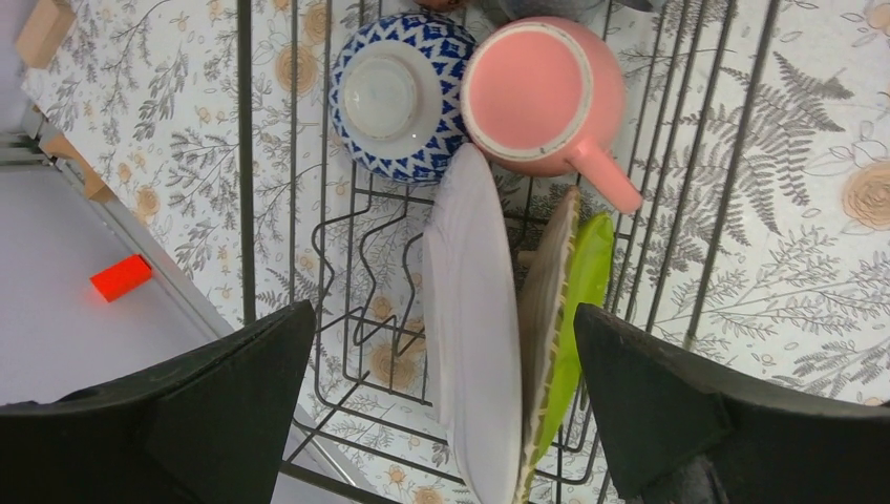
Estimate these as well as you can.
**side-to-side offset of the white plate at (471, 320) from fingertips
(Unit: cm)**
1.2 cm to the right

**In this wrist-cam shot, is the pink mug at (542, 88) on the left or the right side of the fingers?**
right

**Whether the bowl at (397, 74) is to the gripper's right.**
nope

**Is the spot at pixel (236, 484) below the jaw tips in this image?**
yep

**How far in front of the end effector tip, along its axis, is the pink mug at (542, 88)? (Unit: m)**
0.095 m

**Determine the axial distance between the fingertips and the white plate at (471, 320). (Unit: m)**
0.016 m

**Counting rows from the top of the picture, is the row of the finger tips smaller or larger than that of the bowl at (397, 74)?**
larger

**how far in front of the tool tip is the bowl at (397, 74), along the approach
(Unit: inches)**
6.5 in

